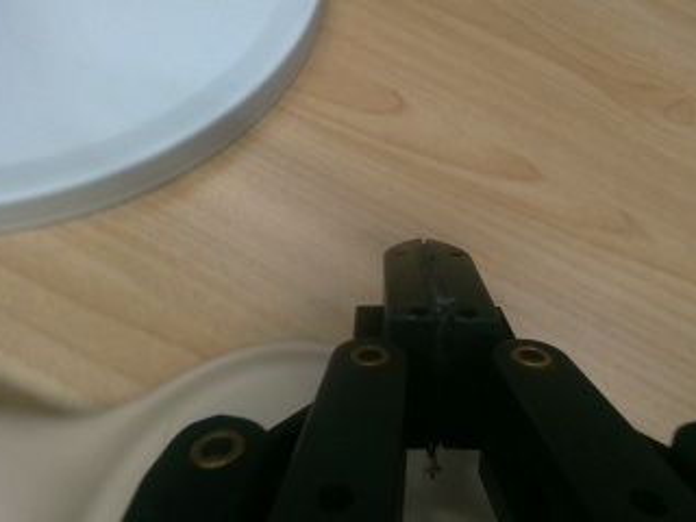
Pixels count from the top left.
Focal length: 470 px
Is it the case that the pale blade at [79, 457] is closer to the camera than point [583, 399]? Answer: No
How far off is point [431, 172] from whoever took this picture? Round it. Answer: Around 15 centimeters
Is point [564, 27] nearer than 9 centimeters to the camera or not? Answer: No
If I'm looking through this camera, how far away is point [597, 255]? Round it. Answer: Around 14 centimeters
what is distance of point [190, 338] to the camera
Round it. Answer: Around 12 centimeters
